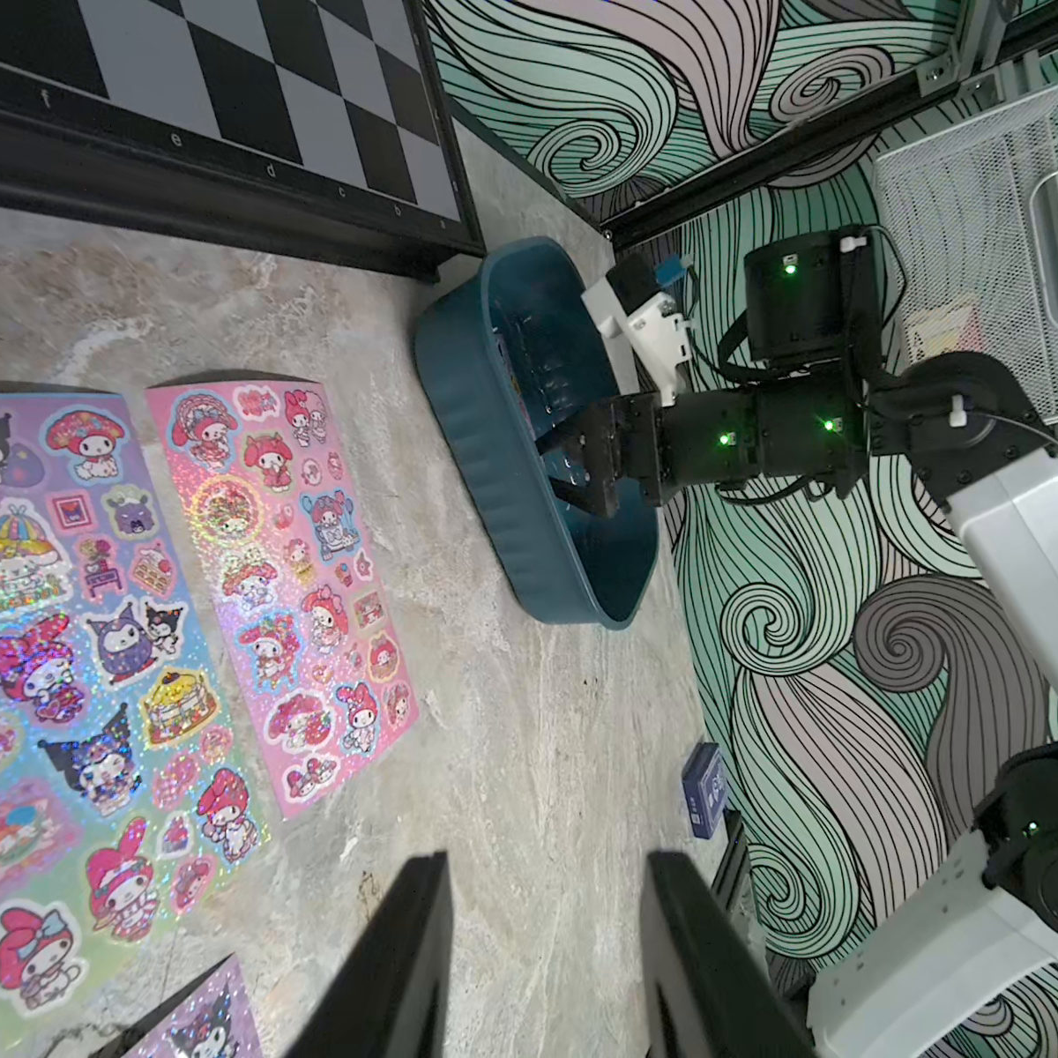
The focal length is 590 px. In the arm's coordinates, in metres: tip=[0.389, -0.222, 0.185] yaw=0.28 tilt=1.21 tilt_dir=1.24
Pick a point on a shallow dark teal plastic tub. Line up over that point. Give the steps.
Shallow dark teal plastic tub: at (485, 332)
Going straight down, the gripper lands at: (74, 843)
Error right in the picture: about 0.112 m
Error up in the picture: about 0.240 m
Picture right, in the arm's axes = (cos(yaw), sin(yaw)) = (cos(0.28), sin(0.28)) = (0.961, 0.276)
Picture up, in the arm's axes = (-sin(yaw), cos(yaw)) = (-0.276, 0.961)
Move = error right * picture right + error up * picture up = 0.112 * (0.961, 0.276) + 0.240 * (-0.276, 0.961) = (0.041, 0.262) m
New position = tip + move = (0.389, -0.222) + (0.041, 0.262) = (0.430, 0.040) m
Distance to move = sqrt(0.041^2 + 0.262^2) = 0.265 m
Lined up already (within 0.02 m)? 0.265 >= 0.02, so no
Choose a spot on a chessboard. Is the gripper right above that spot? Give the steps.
Chessboard: at (291, 93)
Going straight down, the gripper lands at: (74, 843)
Error right in the picture: about -0.011 m (measured in the arm's xy plane; from this camera angle, the point appears right of the landing spot)
Error up in the picture: about 0.282 m
Picture right, in the arm's axes = (cos(yaw), sin(yaw)) = (cos(0.28), sin(0.28)) = (0.961, 0.276)
Picture up, in the arm's axes = (-sin(yaw), cos(yaw)) = (-0.276, 0.961)
Move = error right * picture right + error up * picture up = -0.011 * (0.961, 0.276) + 0.282 * (-0.276, 0.961) = (-0.088, 0.268) m
New position = tip + move = (0.389, -0.222) + (-0.088, 0.268) = (0.301, 0.046) m
Distance to move = sqrt((-0.088)^2 + 0.268^2) = 0.282 m
Lined up (within 0.02 m)? 0.282 >= 0.02, so no
